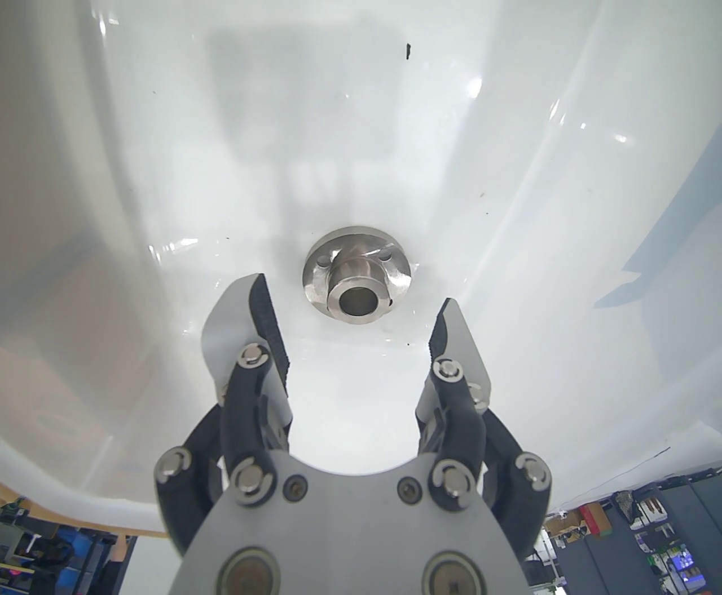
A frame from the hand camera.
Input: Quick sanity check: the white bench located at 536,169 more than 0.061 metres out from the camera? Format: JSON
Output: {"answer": true}
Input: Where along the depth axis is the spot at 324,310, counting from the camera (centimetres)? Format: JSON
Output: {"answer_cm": 15}
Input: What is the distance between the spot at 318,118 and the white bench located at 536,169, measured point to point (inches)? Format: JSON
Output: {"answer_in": 4}
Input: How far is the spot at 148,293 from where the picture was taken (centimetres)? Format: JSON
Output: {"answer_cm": 14}
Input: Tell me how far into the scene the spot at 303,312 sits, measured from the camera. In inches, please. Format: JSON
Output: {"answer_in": 6}
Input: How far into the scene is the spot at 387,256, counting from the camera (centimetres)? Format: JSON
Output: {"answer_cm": 13}
